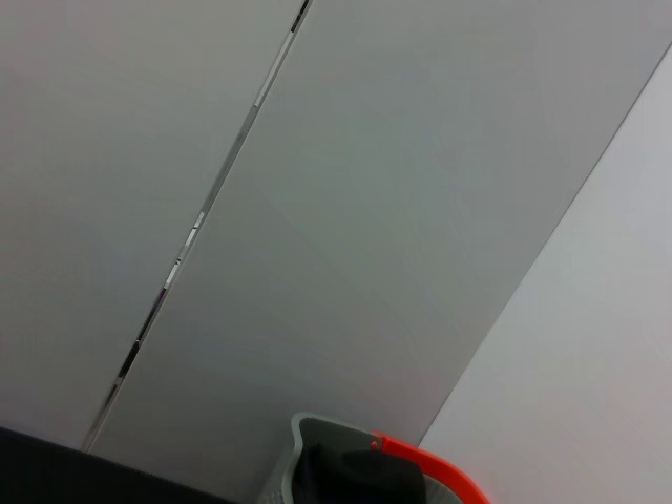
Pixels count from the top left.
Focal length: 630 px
The spot at pixel (x=432, y=132) lies at roughly 72 cm from the camera.
In this image, the depth of the spot at pixel (x=450, y=210) is roughly 75 cm.
Between the spot at pixel (x=362, y=349) and the spot at pixel (x=613, y=339), the more distant from the lens is the spot at pixel (x=362, y=349).
Depth comparison of the spot at pixel (x=638, y=464) and the spot at pixel (x=570, y=120): the farther is the spot at pixel (x=570, y=120).
